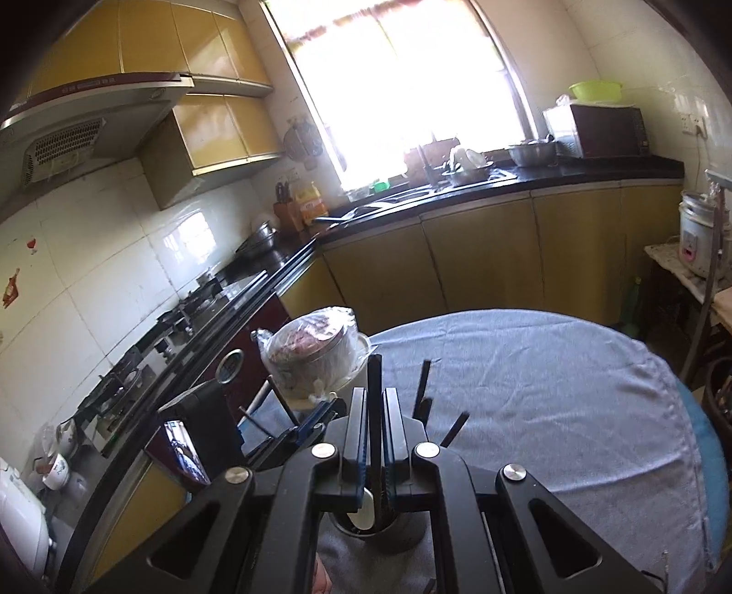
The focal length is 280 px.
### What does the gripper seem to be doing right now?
handling a dark, stick-like item at a holder

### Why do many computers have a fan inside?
The fan moves air to keep the parts from overheating.

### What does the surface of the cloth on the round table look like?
plain with wrinkles and creases

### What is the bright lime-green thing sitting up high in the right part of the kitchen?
a plastic basin or bowl

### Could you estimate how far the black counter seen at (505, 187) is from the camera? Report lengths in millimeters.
819 millimeters

